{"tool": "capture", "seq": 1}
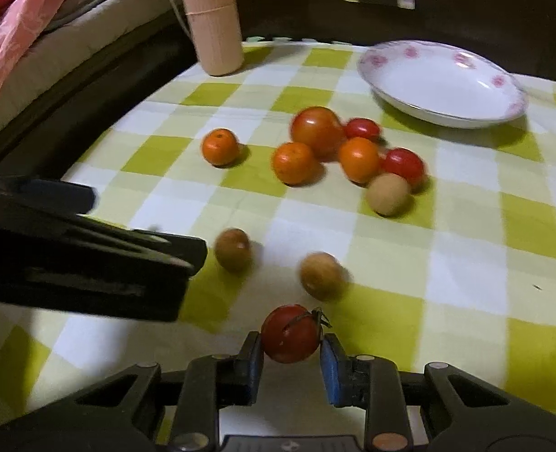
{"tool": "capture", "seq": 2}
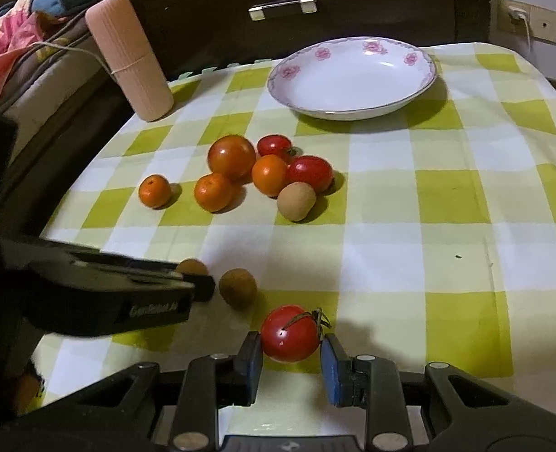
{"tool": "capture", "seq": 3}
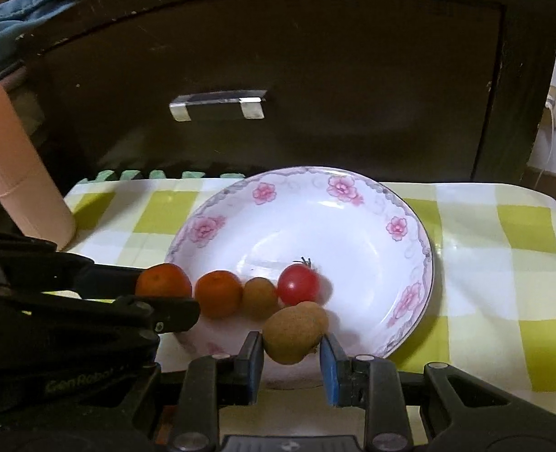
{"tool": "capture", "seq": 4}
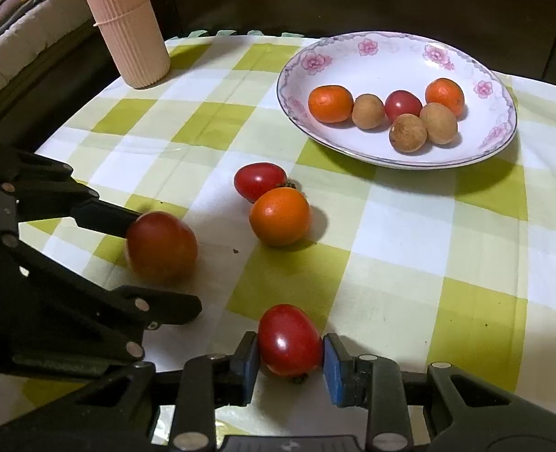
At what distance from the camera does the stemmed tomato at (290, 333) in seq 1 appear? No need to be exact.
The depth is 13 centimeters.
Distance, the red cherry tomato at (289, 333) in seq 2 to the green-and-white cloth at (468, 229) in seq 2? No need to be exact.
Approximately 16 centimeters.
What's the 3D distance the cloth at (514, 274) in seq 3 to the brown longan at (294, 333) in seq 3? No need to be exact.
Around 18 centimeters.
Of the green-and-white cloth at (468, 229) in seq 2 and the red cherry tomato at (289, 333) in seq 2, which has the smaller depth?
It's the red cherry tomato.
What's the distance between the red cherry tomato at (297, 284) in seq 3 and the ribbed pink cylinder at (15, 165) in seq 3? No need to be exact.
~27 centimeters
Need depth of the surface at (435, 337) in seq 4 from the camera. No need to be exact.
The camera is 16 centimeters from the surface at (435, 337) in seq 4.
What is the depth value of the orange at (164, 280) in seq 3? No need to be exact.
17 centimeters from the camera.
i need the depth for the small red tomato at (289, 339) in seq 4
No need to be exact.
13 centimeters, roughly.
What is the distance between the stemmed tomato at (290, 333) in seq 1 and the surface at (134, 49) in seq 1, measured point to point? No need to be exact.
Looks like 44 centimeters.
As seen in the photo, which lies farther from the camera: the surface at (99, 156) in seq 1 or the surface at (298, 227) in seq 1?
It's the surface at (99, 156) in seq 1.
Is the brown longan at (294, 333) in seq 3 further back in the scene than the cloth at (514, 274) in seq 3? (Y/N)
N
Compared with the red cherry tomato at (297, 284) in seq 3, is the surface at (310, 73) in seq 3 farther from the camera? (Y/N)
Y
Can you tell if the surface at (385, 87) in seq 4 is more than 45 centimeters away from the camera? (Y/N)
N
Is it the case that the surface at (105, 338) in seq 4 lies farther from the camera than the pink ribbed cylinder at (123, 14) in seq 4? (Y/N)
N
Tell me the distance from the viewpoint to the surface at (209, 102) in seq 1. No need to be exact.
About 36 centimeters.
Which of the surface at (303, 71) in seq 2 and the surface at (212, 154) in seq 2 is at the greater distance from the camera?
Farther: the surface at (303, 71) in seq 2
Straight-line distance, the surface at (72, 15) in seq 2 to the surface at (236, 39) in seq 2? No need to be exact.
Somewhere around 29 centimeters.
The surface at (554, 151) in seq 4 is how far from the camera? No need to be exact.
Estimated at 21 centimeters.
